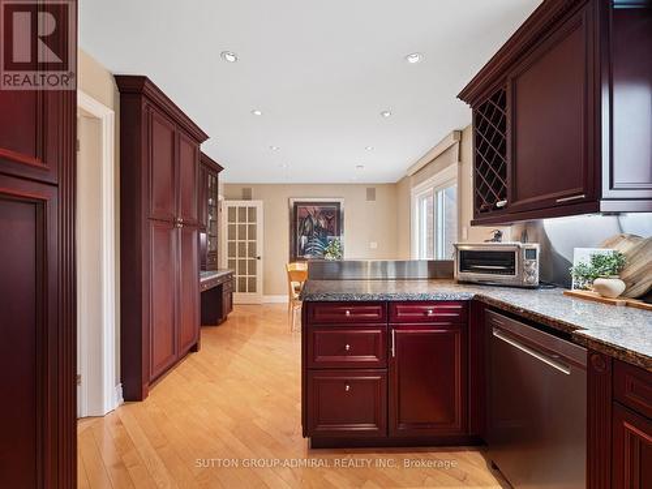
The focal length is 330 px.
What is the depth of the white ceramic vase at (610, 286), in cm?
160.4
